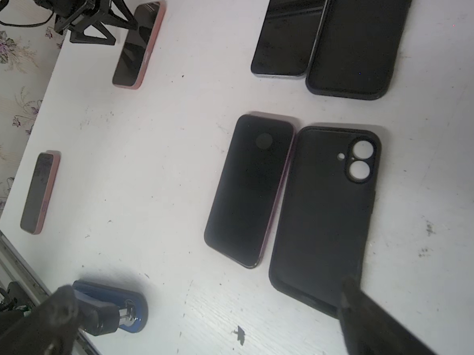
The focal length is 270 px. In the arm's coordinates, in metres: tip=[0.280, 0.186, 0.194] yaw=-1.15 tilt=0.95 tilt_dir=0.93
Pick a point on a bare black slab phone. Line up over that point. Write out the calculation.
Bare black slab phone: pixel (260, 145)
Spot straight below the gripper: (320, 264)
Gap right in the picture ~ -0.046 m
Gap up in the picture ~ 0.111 m
Picture right, in the arm's axes = (cos(yaw), sin(yaw)) = (cos(-1.15), sin(-1.15)) = (0.408, -0.913)
Picture up, in the arm's axes = (-sin(yaw), cos(yaw)) = (0.913, 0.408)
Move = gap right * picture right + gap up * picture up = -0.046 * (0.408, -0.913) + 0.111 * (0.913, 0.408) = (0.083, 0.087) m
Goal = tip + move = (0.280, 0.186) + (0.083, 0.087) = (0.363, 0.273) m
Distance to move = sqrt(0.083**2 + 0.087**2) = 0.120 m
Lined up to begin with (within 0.02 m)? 0.120 >= 0.02, so no
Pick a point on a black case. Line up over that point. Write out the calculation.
Black case: pixel (367, 9)
Spot straight below the gripper: (320, 264)
Gap right in the picture ~ 0.075 m
Gap up in the picture ~ 0.224 m
Picture right, in the arm's axes = (cos(yaw), sin(yaw)) = (cos(-1.15), sin(-1.15)) = (0.408, -0.913)
Picture up, in the arm's axes = (-sin(yaw), cos(yaw)) = (0.913, 0.408)
Move = gap right * picture right + gap up * picture up = 0.075 * (0.408, -0.913) + 0.224 * (0.913, 0.408) = (0.235, 0.023) m
Goal = tip + move = (0.280, 0.186) + (0.235, 0.023) = (0.515, 0.209) m
Distance to move = sqrt(0.235**2 + 0.023**2) = 0.236 m
Lined up to begin with (within 0.02 m)? 0.236 >= 0.02, so no
